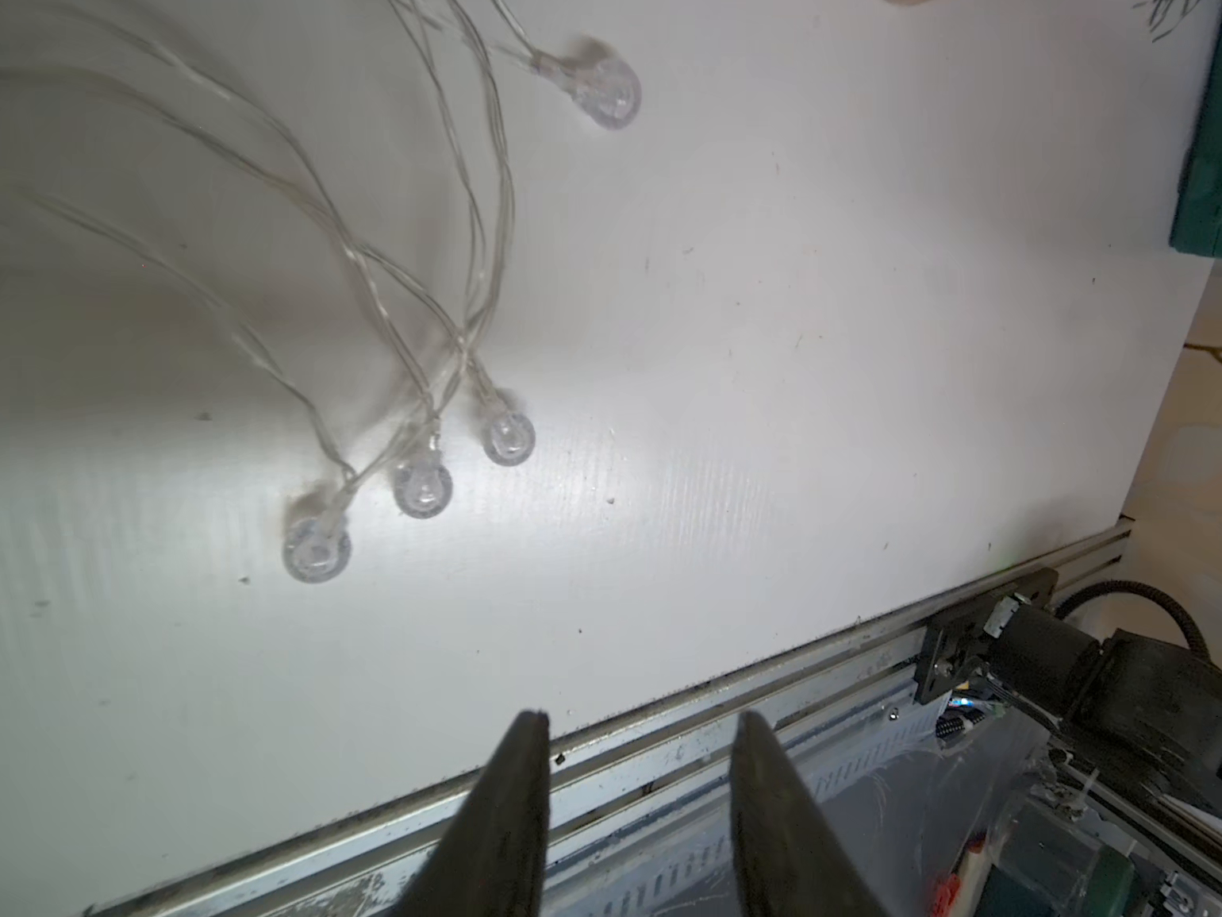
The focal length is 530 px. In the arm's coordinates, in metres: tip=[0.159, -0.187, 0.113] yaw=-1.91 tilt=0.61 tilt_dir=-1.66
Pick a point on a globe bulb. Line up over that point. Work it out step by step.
Globe bulb: pixel (419, 485)
Going straight down, the gripper lands at: (469, 515)
Error right in the image: about -0.013 m
Error up in the image: about 0.013 m
Image right, in the arm's axes = (cos(yaw), sin(yaw)) = (cos(-1.91), sin(-1.91)) = (-0.333, -0.943)
Image up, in the arm's axes = (-sin(yaw), cos(yaw)) = (0.943, -0.333)
Move = error right * image right + error up * image up = -0.013 * (-0.333, -0.943) + 0.013 * (0.943, -0.333) = (0.017, 0.008) m
Target = tip + move = (0.159, -0.187) + (0.017, 0.008) = (0.176, -0.179) m
Distance to move = sqrt(0.017^2 + 0.008^2) = 0.019 m
Already lined up (within 0.02 m)? 0.019 < 0.02, so yes
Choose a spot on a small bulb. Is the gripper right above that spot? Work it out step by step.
Small bulb: pixel (319, 554)
Going straight down, the gripper lands at: (469, 515)
Error right in the image: about -0.042 m
Error up in the image: about -0.001 m
Image right, in the arm's axes = (cos(yaw), sin(yaw)) = (cos(-1.91), sin(-1.91)) = (-0.333, -0.943)
Image up, in the arm's axes = (-sin(yaw), cos(yaw)) = (0.943, -0.333)
Move = error right * image right + error up * image up = -0.042 * (-0.333, -0.943) + (-0.001) * (0.943, -0.333) = (0.013, 0.040) m
Target = tip + move = (0.159, -0.187) + (0.013, 0.040) = (0.172, -0.147) m
Distance to move = sqrt(0.013^2 + 0.040^2) = 0.042 m
Lined up (within 0.02 m)? 0.042 >= 0.02, so no
